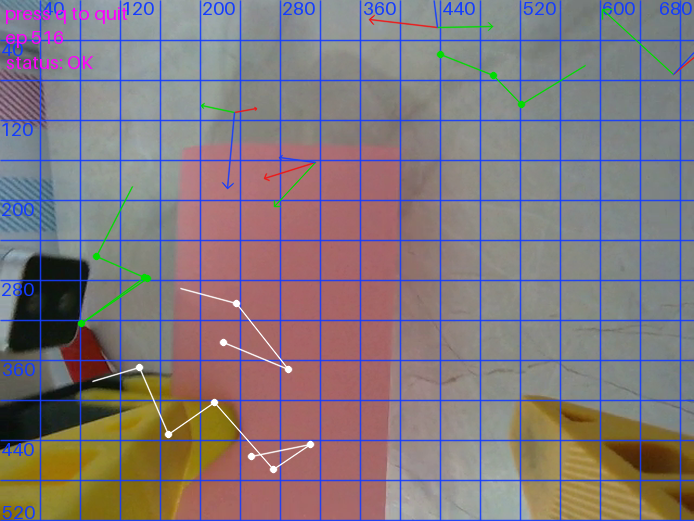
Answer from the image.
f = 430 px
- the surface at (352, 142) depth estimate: 0.22m.
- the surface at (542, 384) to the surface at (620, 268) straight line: 0.05m.
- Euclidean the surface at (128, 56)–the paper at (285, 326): 0.38m.
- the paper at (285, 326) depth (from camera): 0.17m.
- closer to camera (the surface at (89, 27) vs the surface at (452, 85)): The surface at (452, 85).
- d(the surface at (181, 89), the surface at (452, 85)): 0.25m.
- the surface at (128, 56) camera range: 0.42m.
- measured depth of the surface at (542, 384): 0.16m.
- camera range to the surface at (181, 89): 0.35m.
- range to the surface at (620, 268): 0.14m.
